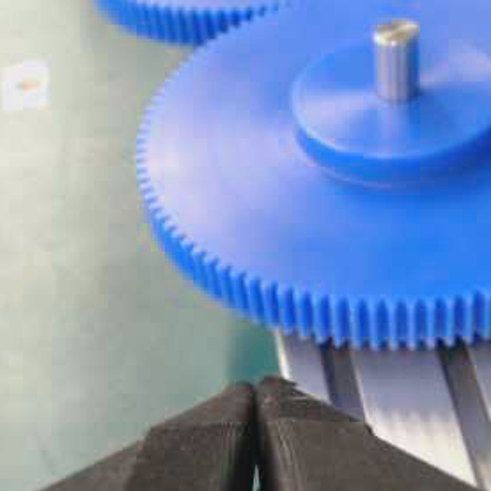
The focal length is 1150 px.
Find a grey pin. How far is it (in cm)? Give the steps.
Pixel: (396, 59)
Opposite edges: (396, 20), (396, 103)
Span in the image = 103 - 20 = 83 px
Actual span: about 2.2 cm
Distance from the camera = focal length * actual span / span in the image = 1150 * 2.2 / 83 = 30.5 cm
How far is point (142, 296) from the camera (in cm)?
36.7
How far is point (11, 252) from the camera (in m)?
0.389
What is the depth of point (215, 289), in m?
0.304
